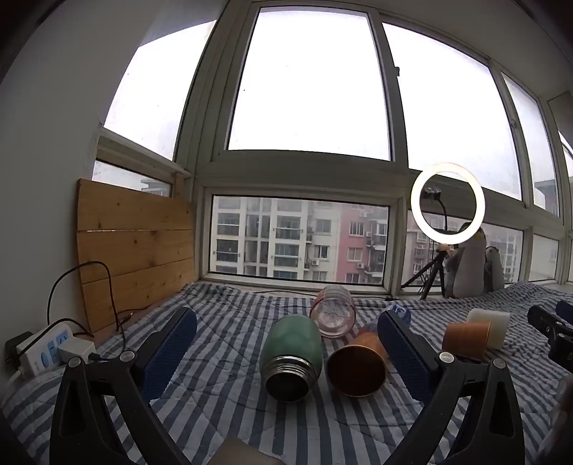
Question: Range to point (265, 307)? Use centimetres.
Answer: around 49.5 centimetres

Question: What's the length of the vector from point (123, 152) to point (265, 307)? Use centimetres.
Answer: around 49.3 centimetres

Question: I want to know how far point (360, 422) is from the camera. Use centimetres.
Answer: around 16.0 centimetres

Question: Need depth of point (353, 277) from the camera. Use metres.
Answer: around 0.745 metres

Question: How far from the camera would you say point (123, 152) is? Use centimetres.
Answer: around 36.2 centimetres

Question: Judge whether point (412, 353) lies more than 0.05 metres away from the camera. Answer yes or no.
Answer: yes

